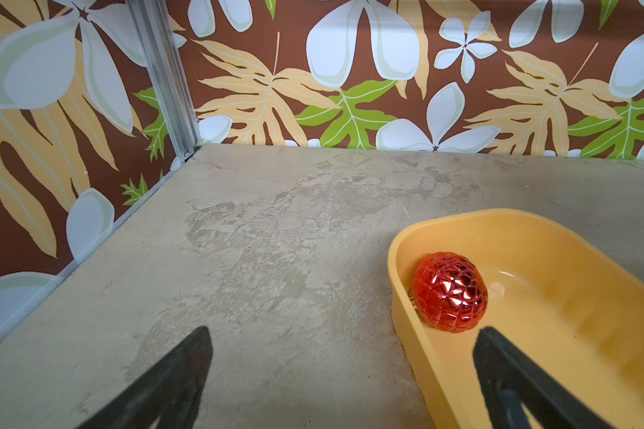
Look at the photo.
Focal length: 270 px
- Would turning the camera right swing it toward or away from the faceted red ornament?
- toward
- Suppose a half-photo thumbnail must include the faceted red ornament. Which half, right or left, should it show?
- right
